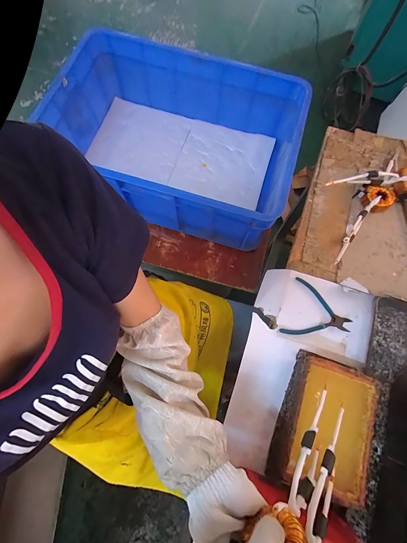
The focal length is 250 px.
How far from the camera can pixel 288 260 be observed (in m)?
0.628

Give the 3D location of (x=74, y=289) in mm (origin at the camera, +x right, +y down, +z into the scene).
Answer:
(-116, 16, 228)

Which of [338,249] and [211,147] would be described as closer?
[338,249]

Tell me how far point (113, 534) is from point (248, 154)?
156.1 centimetres

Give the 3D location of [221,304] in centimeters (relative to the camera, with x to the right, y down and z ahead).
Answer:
(4.5, 8.3, 64.4)

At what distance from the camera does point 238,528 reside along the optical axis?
0.293 metres

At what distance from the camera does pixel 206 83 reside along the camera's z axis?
712 millimetres

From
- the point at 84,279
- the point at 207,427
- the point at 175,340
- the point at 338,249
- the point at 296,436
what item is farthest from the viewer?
the point at 338,249

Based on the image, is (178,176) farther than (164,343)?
Yes

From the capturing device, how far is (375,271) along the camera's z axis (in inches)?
23.77

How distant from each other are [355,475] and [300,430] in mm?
107

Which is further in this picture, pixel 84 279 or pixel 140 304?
pixel 140 304

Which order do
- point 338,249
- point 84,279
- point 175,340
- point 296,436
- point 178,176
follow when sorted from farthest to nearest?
1. point 178,176
2. point 338,249
3. point 296,436
4. point 175,340
5. point 84,279

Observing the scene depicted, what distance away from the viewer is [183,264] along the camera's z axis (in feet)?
2.292

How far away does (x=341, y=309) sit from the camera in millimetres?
538

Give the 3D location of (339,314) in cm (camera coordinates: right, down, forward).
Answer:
(28.9, 9.2, 53.8)

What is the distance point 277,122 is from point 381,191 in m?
0.348

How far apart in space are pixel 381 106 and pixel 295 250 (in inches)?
64.67

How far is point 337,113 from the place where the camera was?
1749 mm

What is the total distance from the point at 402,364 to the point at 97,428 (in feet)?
1.942

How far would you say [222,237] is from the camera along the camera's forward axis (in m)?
0.678

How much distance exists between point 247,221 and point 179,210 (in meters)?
0.168

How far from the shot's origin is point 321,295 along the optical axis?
55.2 cm
